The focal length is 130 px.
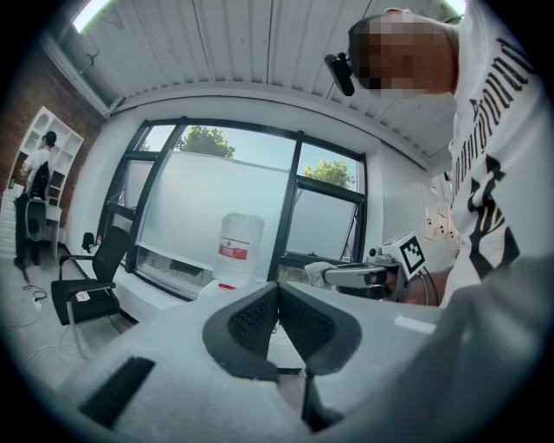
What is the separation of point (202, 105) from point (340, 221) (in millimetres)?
2339

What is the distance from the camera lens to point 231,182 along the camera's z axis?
54.41 inches

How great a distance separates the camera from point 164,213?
127.4 centimetres

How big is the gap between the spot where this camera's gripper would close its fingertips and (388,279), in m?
0.190

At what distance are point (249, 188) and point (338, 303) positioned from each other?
1.413m

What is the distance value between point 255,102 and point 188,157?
1078 millimetres

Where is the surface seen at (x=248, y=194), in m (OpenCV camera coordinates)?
(-0.307, -0.264, 1.371)

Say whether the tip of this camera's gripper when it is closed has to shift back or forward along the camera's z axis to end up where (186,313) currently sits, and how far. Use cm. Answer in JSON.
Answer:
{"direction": "back", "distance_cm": 6.0}

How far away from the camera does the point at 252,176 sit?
4.623 feet

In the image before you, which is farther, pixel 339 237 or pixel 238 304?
pixel 339 237

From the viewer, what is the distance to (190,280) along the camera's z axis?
4.277 feet

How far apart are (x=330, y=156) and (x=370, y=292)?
1.801 metres

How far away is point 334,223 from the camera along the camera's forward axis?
1484mm

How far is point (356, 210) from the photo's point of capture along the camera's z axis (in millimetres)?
1463

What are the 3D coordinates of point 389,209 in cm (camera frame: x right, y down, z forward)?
(108.9, -8.6, 102.2)

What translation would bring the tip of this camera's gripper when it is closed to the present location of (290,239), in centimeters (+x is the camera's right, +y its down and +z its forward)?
(14.5, 17.5, 132.2)

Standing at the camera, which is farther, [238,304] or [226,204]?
[226,204]

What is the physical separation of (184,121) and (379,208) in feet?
9.140

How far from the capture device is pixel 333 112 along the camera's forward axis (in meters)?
1.184

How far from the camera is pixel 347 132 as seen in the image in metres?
1.350

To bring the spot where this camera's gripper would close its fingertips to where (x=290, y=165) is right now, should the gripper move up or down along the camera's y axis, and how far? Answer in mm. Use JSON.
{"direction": "up", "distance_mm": 649}

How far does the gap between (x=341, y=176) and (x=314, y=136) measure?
634mm

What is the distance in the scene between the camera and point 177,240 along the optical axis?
4.075 feet

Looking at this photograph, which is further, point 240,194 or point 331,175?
point 331,175

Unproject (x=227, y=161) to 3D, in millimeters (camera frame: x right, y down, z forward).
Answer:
(-585, -682, 1423)
